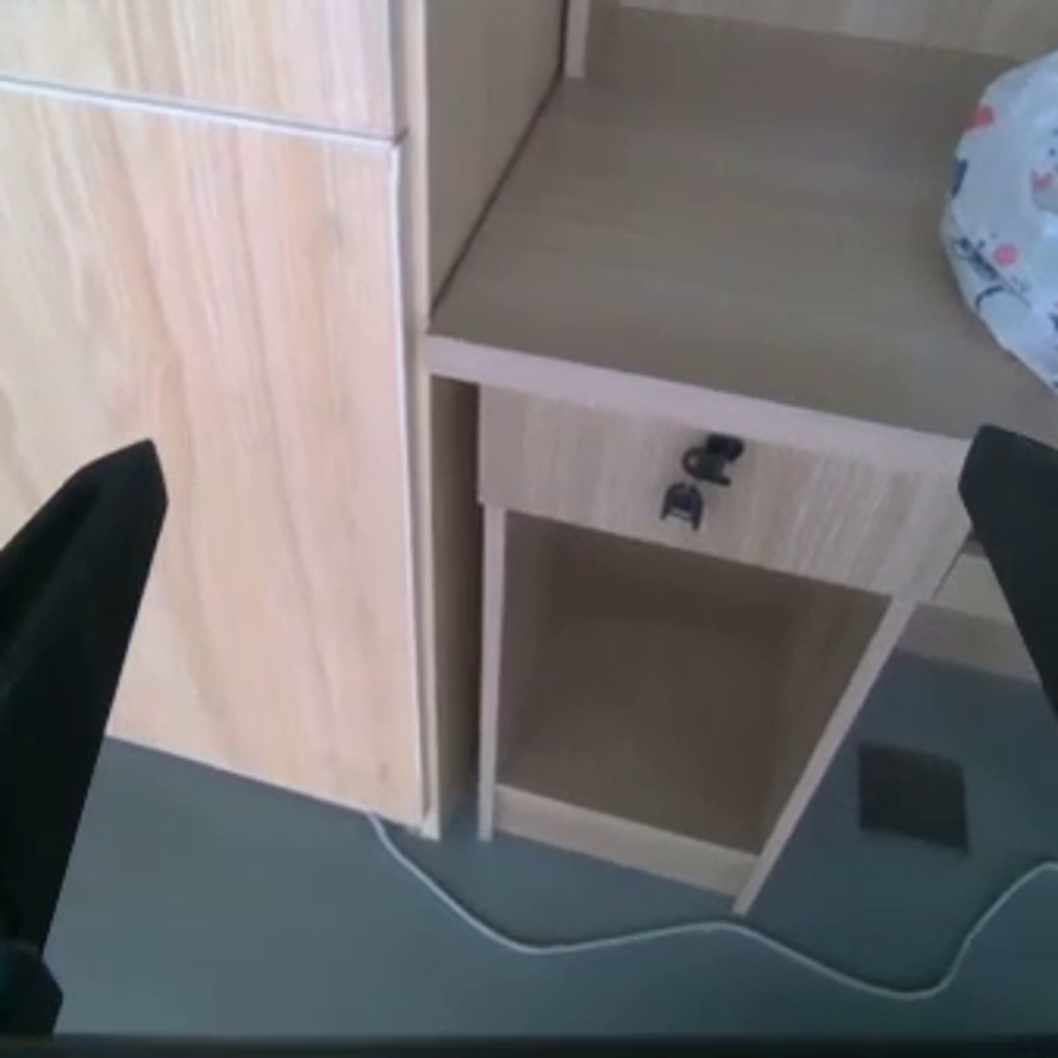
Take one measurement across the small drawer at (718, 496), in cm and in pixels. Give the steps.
Actual size ≈ 28.6 cm
Opposite edges: (482, 453), (962, 542)
Apparent size = sqrt((962 - 482)^2 + (542 - 453)^2) = 488 px
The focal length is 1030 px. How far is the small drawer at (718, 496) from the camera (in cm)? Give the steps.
Distance from the camera = focal length * actual size / apparent size = 1030 * 28.6 / 488 = 60.4 cm
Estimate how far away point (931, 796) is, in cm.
109.5
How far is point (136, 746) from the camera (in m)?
1.130
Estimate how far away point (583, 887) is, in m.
1.057
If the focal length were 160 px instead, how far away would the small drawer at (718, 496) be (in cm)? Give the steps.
Distance from the camera = focal length * actual size / apparent size = 160 * 28.6 / 488 = 9.4 cm
